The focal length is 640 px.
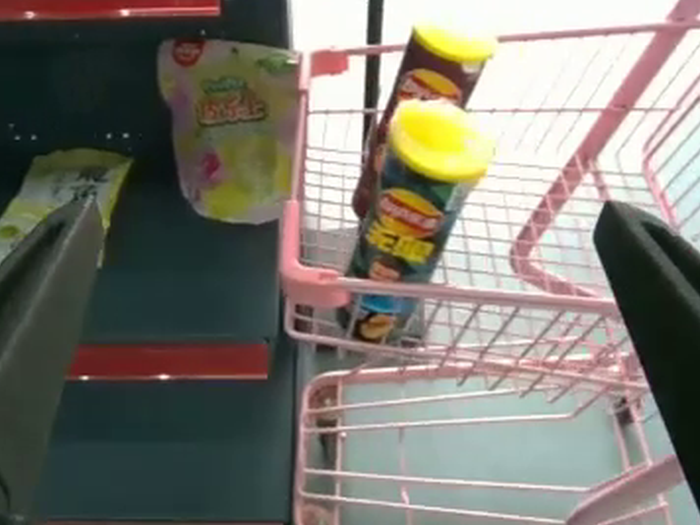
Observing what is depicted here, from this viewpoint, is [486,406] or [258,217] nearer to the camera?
[258,217]

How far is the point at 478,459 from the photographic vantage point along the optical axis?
1153mm

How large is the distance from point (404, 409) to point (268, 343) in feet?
1.927

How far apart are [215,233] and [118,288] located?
0.425 feet

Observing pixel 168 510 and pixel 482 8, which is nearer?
pixel 168 510

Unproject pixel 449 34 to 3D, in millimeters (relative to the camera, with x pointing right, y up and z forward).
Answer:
(77, 178, 507)

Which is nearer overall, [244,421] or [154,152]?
[154,152]

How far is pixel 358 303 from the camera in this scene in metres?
0.494

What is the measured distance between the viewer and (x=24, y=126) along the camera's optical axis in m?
0.796

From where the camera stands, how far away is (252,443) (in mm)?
994

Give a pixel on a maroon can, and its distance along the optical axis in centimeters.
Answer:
[427, 75], 52.0 centimeters

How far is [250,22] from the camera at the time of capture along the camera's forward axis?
2.250 ft

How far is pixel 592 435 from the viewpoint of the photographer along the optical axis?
1.194m

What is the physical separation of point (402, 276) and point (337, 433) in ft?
2.213

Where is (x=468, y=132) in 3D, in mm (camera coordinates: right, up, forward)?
(75, 82, 416)

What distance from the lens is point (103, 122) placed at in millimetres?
796

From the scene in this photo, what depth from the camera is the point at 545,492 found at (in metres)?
1.116

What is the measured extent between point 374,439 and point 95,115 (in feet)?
2.349
